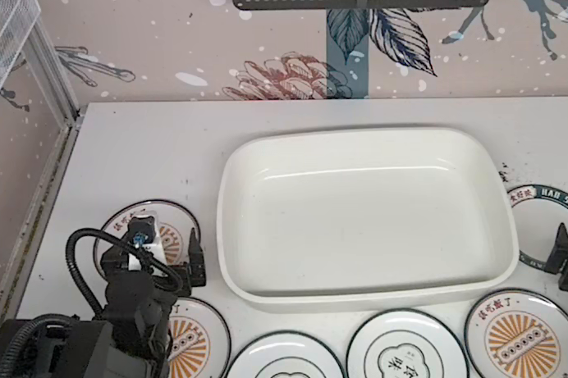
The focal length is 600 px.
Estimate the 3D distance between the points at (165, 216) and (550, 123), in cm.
78.0
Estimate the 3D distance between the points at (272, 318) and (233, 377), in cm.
10.9
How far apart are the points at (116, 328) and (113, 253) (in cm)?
17.0
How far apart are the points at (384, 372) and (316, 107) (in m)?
0.582
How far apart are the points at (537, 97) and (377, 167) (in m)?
0.412
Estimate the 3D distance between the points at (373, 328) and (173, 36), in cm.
66.2
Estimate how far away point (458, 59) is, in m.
1.208
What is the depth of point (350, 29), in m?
1.148
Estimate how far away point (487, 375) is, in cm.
86.9
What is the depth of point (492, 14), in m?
1.119
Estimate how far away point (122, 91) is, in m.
1.248
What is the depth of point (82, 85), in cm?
123.4
